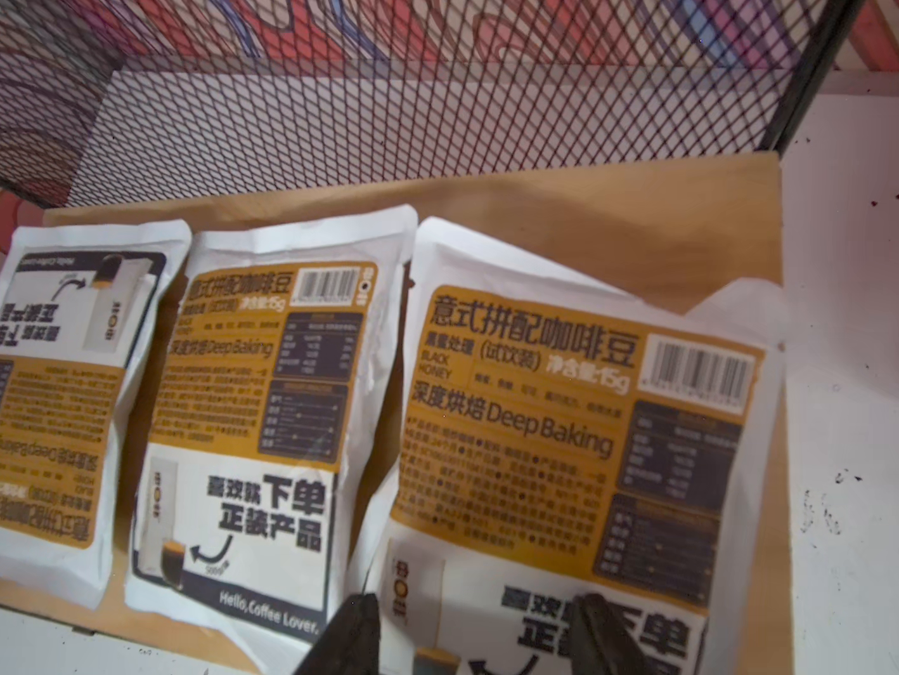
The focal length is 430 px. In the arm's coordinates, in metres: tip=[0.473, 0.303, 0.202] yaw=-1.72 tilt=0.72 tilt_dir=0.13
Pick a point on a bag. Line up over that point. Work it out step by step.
Bag: pixel (23, 522)
Spot straight below the gripper: (488, 620)
Error right in the image ≈ -0.163 m
Error up in the image ≈ 0.013 m
Image right, in the arm's axes = (cos(yaw), sin(yaw)) = (cos(-1.72), sin(-1.72)) = (-0.149, -0.989)
Image up, in the arm's axes = (-sin(yaw), cos(yaw)) = (0.989, -0.149)
Move = error right × image right + error up × image up = -0.163 × (-0.149, -0.989) + 0.013 × (0.989, -0.149) = (0.037, 0.159) m
Target = tip + move = (0.473, 0.303) + (0.037, 0.159) = (0.510, 0.462) m
Length of the move = √(0.037² + 0.159²) = 0.163 m
Lined up before the move (within 0.02 m)? 0.163 ≥ 0.02, so no
